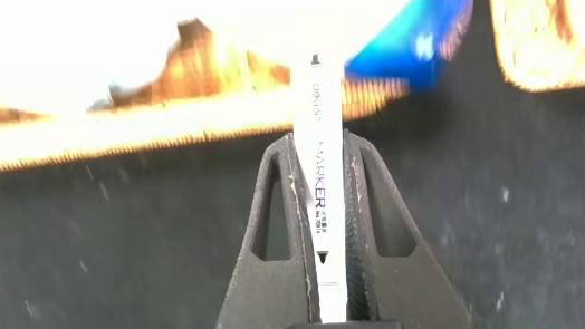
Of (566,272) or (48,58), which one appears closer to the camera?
(48,58)

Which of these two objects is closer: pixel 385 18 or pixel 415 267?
pixel 415 267

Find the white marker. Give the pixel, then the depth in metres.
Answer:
(317,194), 0.114 metres

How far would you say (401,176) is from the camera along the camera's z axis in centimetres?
25.0

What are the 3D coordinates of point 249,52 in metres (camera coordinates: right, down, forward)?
(-0.029, -0.075, 0.241)

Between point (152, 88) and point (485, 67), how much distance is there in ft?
0.759

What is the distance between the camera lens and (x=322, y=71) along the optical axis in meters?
0.114

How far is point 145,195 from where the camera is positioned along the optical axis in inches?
9.54

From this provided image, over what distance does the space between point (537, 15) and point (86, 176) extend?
306 mm

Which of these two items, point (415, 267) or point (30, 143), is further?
point (30, 143)

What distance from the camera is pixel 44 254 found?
9.32 inches

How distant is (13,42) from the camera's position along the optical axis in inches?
8.59

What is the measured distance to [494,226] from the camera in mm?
250

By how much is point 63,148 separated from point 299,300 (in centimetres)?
20.3

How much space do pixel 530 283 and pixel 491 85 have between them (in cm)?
14.0

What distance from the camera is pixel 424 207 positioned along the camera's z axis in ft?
0.818

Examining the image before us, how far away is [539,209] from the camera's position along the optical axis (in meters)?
0.252

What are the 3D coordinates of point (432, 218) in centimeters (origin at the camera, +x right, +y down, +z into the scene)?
(9.6, 3.7, 24.9)
